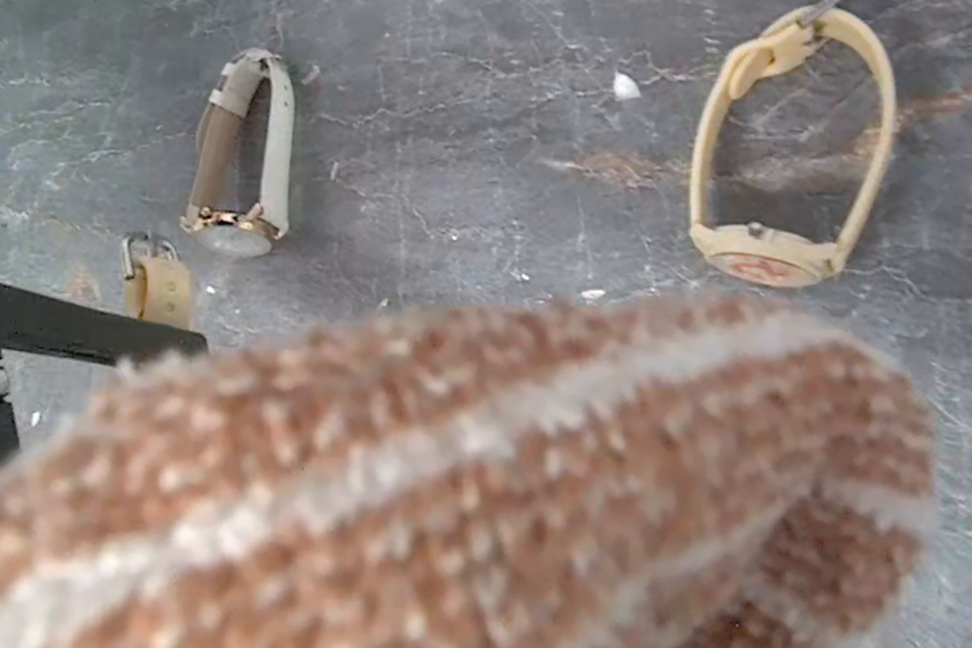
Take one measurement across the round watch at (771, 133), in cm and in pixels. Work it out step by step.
Physical size ≈ 5.3 cm
Edge pixels: (703, 115), (886, 165)
Size in the image = √((886 - 703)² + (165 - 115)²) = 190 px
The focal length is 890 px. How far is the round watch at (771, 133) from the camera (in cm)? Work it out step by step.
Depth = focal length · physical size / size in the image = 890 · 5.3 / 190 = 24.8 cm
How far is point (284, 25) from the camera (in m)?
0.364
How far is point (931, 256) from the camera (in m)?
0.247
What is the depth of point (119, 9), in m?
0.408
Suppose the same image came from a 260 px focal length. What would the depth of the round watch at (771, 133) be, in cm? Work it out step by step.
Depth = focal length · physical size / size in the image = 260 · 5.3 / 190 = 7.3 cm
